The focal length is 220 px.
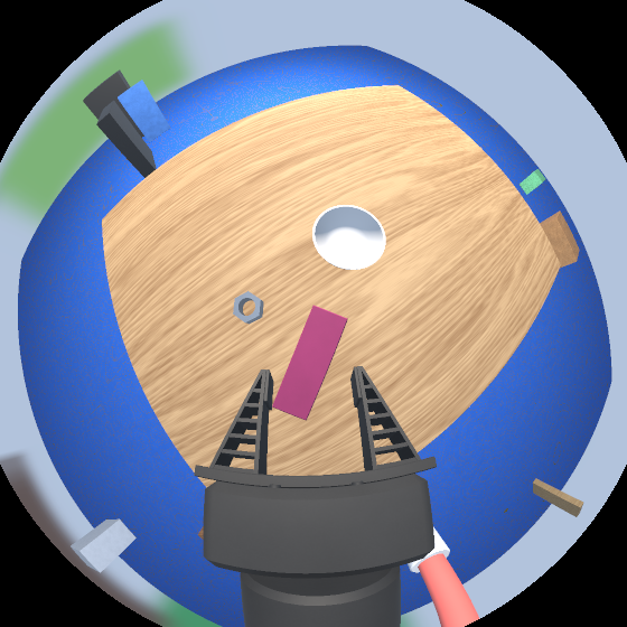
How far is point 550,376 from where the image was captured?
3.600 ft

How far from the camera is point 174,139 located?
1410 mm

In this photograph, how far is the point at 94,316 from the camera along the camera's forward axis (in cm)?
116.1

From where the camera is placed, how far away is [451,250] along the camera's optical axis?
27.0 centimetres

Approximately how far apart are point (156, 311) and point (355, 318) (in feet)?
0.913

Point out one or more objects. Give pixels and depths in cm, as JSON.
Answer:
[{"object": "nut", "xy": [241, 303], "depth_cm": 24.8}, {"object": "bowl", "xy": [348, 236], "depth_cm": 26.6}, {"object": "block", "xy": [309, 363], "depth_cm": 21.6}]

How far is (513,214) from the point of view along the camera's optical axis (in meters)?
0.287

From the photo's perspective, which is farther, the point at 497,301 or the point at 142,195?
the point at 142,195

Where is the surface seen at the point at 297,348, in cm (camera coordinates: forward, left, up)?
(21.8, 1.6, -3.6)

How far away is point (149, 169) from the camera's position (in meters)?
1.249

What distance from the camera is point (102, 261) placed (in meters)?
1.225

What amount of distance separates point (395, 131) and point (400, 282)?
0.336 meters

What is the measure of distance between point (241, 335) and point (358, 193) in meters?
0.258

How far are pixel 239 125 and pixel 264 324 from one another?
412 millimetres

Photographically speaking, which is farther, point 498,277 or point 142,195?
point 142,195

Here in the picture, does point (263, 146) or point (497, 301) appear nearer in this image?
point (497, 301)

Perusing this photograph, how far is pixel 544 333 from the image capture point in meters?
1.153

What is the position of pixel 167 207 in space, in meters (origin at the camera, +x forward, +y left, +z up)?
(0.280, 0.250, 0.181)
